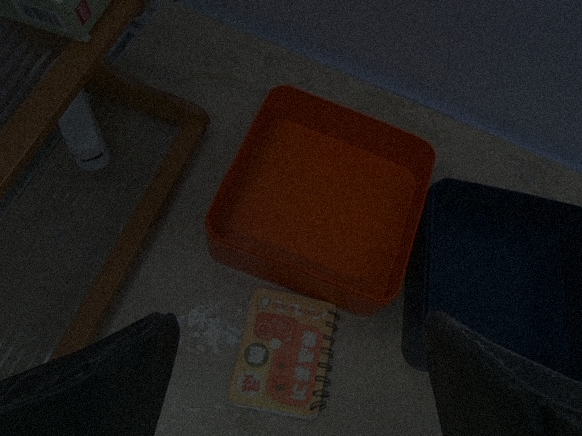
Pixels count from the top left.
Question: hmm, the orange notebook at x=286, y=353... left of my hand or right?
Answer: left

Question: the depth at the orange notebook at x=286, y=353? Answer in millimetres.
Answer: 396 millimetres

